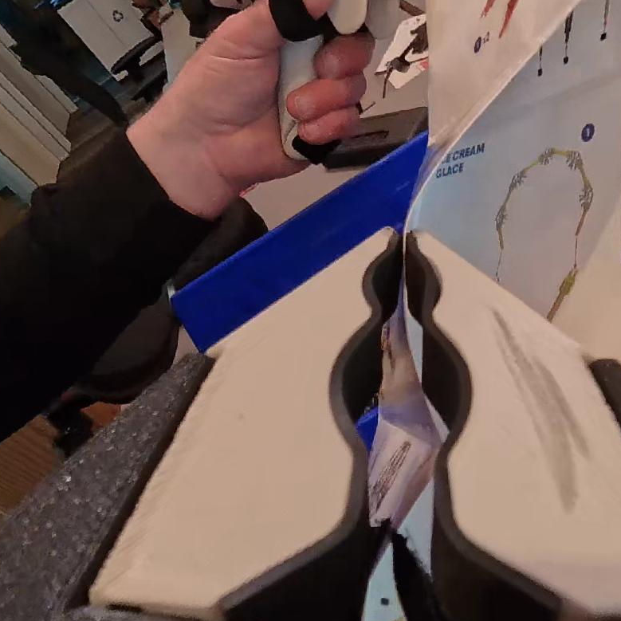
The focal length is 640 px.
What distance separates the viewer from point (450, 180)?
188 mm

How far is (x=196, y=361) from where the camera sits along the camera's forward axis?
0.325 feet

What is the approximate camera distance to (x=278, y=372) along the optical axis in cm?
9.5

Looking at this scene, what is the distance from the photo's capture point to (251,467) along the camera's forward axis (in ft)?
0.26

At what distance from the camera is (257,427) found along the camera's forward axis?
0.09m

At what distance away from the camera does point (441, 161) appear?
18.7 centimetres
